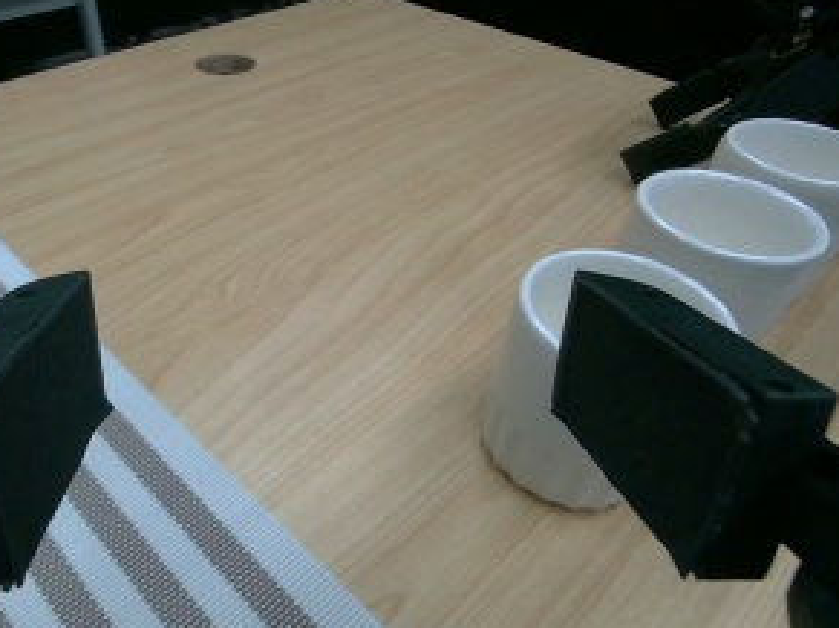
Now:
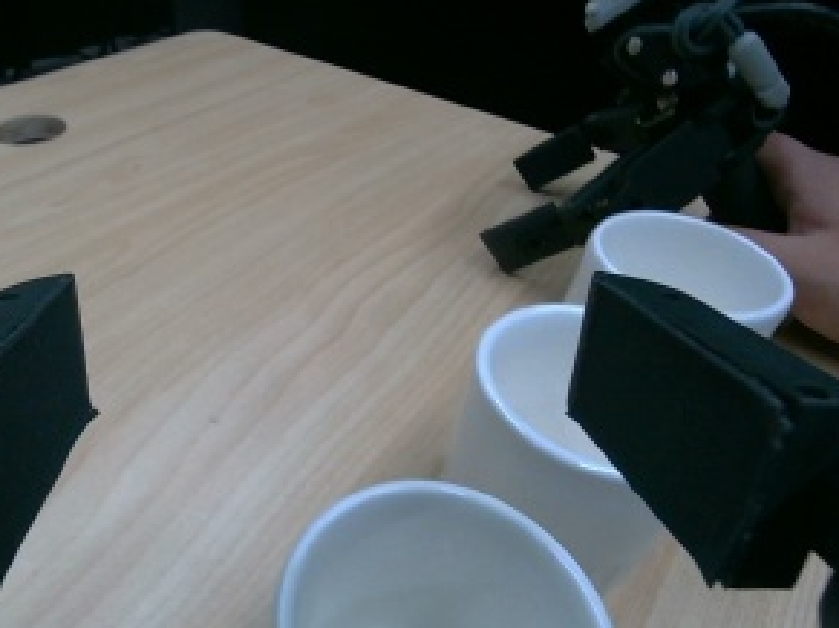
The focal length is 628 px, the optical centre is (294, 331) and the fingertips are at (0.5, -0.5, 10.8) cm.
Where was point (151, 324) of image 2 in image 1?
[349, 203]
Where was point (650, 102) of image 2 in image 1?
[784, 41]
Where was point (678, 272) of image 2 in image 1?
[799, 163]
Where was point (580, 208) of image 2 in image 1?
[714, 125]
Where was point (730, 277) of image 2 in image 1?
out of view
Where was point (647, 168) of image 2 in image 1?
[778, 89]
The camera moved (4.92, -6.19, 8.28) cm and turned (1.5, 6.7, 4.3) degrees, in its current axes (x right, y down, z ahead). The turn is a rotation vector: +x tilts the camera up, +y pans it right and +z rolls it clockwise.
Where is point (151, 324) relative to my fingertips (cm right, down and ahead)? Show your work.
Match in image 1: (349, 203)
Lens distortion: small
Without the rotation = (349, 203) rotated by (-1.5, -6.7, -4.3) degrees = (266, 219)
Parallax in x = 266 - 151 = 115 px
Pixels from centre = 266 - 294 = -28 px
Depth = (focal length · move right - pixels from centre · move ahead) / parallax = (628 · 4.92 - (-28) · 8.28) / 115 = (3089.76 - (-231.84)) / 115 = 3321.6 / 115 = 28.9 cm
Right of the camera = (x - centre x) · depth / focal length = (151 - 294) · 28.9 / 628 = -6.6 cm
Down from the camera = (y - centre y) · depth / focal length = (324 - 331) · 28.9 / 628 = -0.3 cm
From the fingertips = (right, down, depth) - fingertips = (-6.6, -0.3, 28.9) - (0.5, -0.5, 10.8) = (-7.1, 0.2, 18.1) cm
If I closed now, would that point be between the fingertips? no
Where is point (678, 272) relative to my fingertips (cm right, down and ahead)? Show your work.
Match in image 1: (799, 163)
Lens distortion: small
Without the rotation = (799, 163) rotated by (-1.5, -6.7, -4.3) degrees = (673, 161)
Parallax in y = 161 - 272 = -111 px
Pixels from centre = 161 - 331 = -170 px
Depth = (focal length · move down - pixels from centre · move ahead) / parallax = (628 · (-6.19) - (-170) · 8.28) / (-111) = (-3887.32 - (-1407.6)) / (-111) = -2479.72 / (-111) = 22.3 cm
Right of the camera ≈ 13.8 cm
Down from the camera ≈ -2.1 cm
From the fingertips = (right, down, depth) - fingertips = (13.8, -2.1, 22.3) - (0.5, -0.5, 10.8) = (13.3, -1.6, 11.5) cm
If I closed now, would that point be between the fingertips? no
